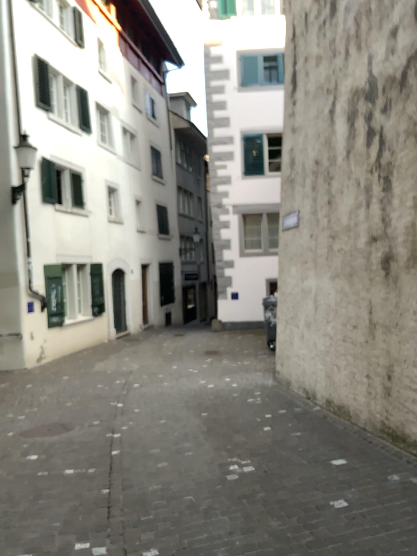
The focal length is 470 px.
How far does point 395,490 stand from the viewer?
3299 millimetres

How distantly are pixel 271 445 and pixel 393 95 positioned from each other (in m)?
3.41

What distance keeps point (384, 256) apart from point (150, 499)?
2913 mm

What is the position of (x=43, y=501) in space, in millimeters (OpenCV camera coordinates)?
(-1251, 1751, 3582)

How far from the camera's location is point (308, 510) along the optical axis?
3096mm

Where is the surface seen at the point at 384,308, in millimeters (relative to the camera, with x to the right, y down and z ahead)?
(1645, 340, 4375)

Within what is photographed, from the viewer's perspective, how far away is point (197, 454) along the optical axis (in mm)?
4465

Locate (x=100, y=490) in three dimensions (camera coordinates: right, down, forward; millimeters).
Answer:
(-861, 1751, 3760)

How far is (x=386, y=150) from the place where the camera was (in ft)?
14.0

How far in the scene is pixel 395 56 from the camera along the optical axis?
4.17m

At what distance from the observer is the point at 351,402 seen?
4.86 metres

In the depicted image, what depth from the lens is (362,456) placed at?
13.3 feet

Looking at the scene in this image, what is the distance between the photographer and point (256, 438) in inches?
187

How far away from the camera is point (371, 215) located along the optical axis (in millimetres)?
4508

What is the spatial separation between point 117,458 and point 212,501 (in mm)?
1536
